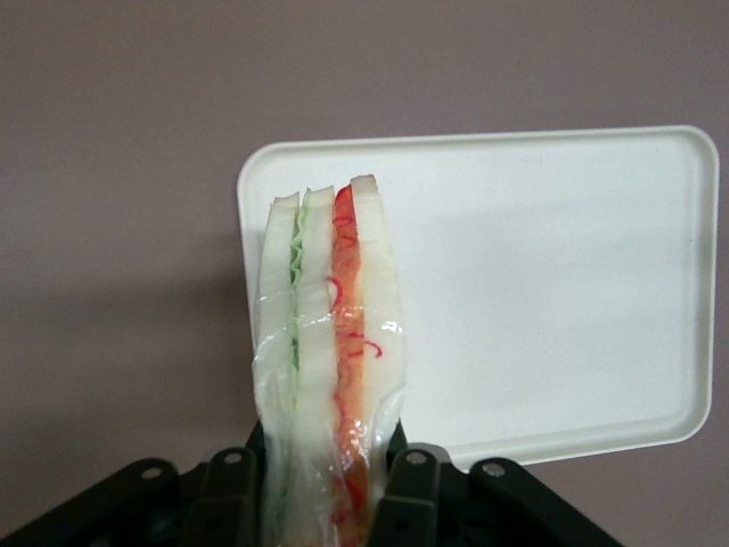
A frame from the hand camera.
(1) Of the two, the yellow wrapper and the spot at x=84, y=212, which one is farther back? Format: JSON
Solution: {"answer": null}
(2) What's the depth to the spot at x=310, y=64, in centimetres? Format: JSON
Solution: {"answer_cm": 31.8}
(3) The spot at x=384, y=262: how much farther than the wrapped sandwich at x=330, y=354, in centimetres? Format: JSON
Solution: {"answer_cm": 2.3}
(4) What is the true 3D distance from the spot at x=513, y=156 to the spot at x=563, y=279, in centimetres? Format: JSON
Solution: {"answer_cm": 10.8}
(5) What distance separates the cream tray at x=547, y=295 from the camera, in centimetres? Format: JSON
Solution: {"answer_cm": 36.1}
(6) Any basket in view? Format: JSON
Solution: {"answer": false}
